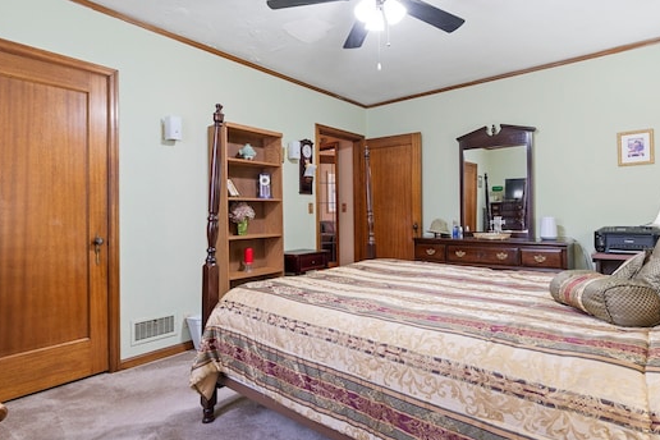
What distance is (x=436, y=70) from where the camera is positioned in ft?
13.4

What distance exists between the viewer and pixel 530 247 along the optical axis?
3.68 meters

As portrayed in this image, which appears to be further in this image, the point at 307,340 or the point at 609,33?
the point at 609,33

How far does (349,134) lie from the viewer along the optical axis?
5.17 meters

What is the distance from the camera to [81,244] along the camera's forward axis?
282 cm

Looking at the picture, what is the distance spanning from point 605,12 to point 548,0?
1.82ft

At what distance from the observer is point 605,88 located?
141 inches

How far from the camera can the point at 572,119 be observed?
3.79 metres

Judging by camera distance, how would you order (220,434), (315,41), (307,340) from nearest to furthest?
(307,340) → (220,434) → (315,41)

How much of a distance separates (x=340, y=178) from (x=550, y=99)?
9.20ft

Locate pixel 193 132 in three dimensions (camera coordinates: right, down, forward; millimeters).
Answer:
(-1209, -784, 3481)

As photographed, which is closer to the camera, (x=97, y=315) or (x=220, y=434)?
(x=220, y=434)

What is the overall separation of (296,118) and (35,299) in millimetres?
2927

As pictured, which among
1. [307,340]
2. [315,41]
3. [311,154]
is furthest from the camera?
[311,154]

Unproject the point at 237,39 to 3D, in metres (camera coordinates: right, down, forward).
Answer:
(-0.81, -1.59, 3.39)

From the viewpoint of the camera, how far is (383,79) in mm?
4348

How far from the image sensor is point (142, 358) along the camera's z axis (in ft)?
10.1

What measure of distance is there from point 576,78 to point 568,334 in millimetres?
3479

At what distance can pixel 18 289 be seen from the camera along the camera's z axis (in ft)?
8.34

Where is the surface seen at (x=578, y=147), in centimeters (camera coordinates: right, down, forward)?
(246, -72, 377)

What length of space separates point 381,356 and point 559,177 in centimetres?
344

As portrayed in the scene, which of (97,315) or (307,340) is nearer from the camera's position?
(307,340)

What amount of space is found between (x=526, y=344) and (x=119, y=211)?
2.86m
